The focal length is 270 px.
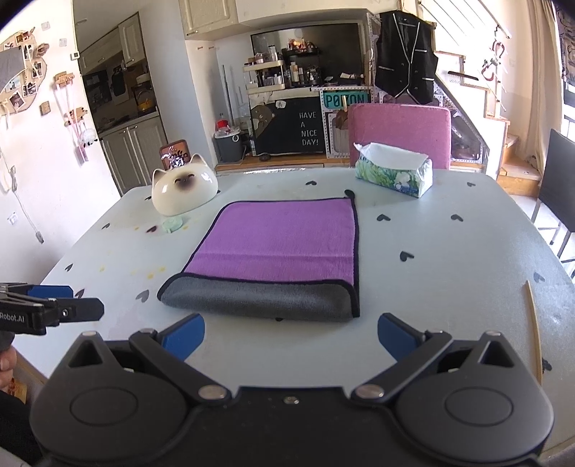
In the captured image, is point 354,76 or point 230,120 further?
point 230,120

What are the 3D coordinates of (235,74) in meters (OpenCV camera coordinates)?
(-0.546, -1.646, 2.089)

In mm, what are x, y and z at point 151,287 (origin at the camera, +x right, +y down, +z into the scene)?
(-248, 66, 417)

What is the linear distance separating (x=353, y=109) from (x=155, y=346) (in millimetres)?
1845

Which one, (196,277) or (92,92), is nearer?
(196,277)

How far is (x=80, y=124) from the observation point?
0.909m

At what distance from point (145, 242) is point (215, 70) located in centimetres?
226.8

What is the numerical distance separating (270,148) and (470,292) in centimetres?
210.6

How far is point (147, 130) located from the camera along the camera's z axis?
2111mm

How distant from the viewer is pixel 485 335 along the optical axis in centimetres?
7.1

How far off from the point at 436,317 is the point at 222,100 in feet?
8.470

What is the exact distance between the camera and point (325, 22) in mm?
1641

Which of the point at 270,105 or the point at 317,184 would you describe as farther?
the point at 270,105

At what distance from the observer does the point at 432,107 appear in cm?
146.4

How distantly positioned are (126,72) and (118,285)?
289.9cm

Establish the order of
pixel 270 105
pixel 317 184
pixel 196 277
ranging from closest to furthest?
pixel 196 277 → pixel 317 184 → pixel 270 105

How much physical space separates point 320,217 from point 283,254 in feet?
0.398

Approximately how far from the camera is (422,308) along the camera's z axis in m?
0.318

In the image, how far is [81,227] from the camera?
1006 millimetres

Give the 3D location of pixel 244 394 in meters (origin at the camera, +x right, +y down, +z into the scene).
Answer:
(-0.011, 0.033, 0.054)

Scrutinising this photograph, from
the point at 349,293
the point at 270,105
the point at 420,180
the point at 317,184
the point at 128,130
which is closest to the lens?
the point at 349,293

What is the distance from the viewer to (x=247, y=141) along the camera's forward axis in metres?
2.275

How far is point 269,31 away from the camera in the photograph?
1.747 meters
